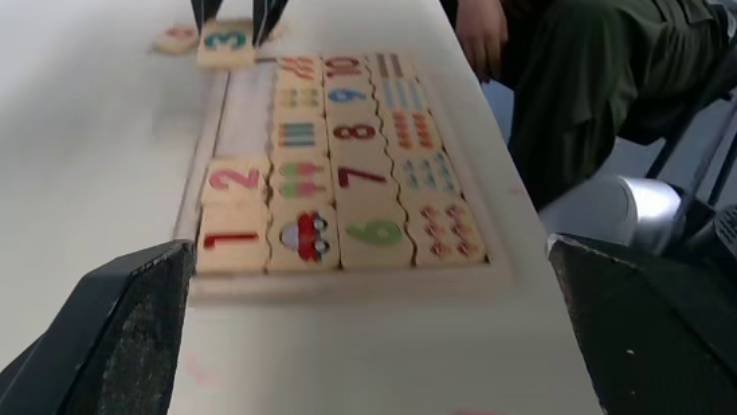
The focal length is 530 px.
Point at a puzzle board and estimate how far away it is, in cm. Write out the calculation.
Location: (330, 186)
Edges: (188, 182), (469, 172)
Size in the image = √((469 - 188)² + (182 - 172)²) = 281 px
Real size ≈ 13.4 cm
Depth = focal length × real size / size in the image = 530 × 13.4 / 281 = 25.3 cm
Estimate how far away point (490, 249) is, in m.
0.216
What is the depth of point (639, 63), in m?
0.812
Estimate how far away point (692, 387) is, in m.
0.064
